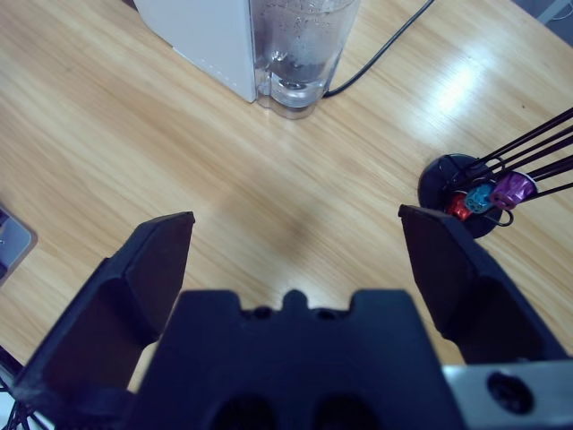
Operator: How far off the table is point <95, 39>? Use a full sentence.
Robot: Measured up from the table, point <95, 39> is at 0 mm.
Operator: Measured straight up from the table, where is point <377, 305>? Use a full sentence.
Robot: Relative to the table, the height of point <377, 305> is 253 mm.
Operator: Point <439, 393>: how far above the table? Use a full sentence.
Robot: Point <439, 393> is 265 mm above the table.
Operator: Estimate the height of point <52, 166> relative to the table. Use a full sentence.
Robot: Relative to the table, the height of point <52, 166> is 0 mm.
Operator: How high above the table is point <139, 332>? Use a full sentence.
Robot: Point <139, 332> is 217 mm above the table.
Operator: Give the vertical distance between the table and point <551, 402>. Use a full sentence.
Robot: Point <551, 402> is 266 mm above the table.
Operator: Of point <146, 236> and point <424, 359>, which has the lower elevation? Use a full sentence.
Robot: Of point <146, 236> and point <424, 359>, point <146, 236> is lower.
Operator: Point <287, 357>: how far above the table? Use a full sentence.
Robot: Relative to the table, the height of point <287, 357> is 258 mm.
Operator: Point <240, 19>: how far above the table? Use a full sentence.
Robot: Measured up from the table, point <240, 19> is at 115 mm.
